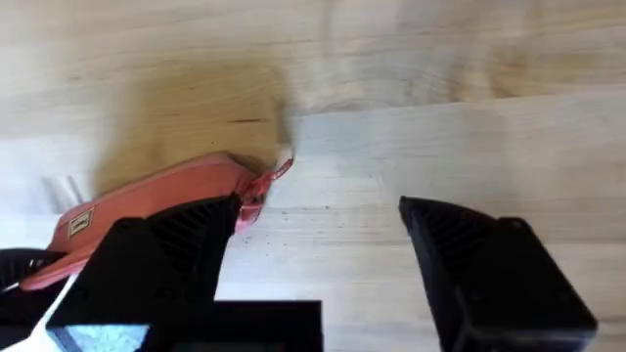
Find the distance between point column 604, row 227 and the camera. Answer: 0.315 m
How far is point column 457, row 171 away from point column 604, row 227? Answer: 0.138 m
What's the as-the-crow-flies distance from point column 132, row 58 to point column 514, row 191? Answer: 0.368 m
Give me the depth of point column 457, row 171. Answer: 0.320 m
Estimate depth: point column 514, row 191. Answer: 0.317 m
Determine the distance from point column 119, row 27 to point column 25, row 64. Answer: 0.116 m
camera to point column 451, row 47 longer than camera to point column 25, row 64? Yes or no? Answer: No
Give the depth of point column 132, row 58 relative to the camera. Answer: 0.333 m
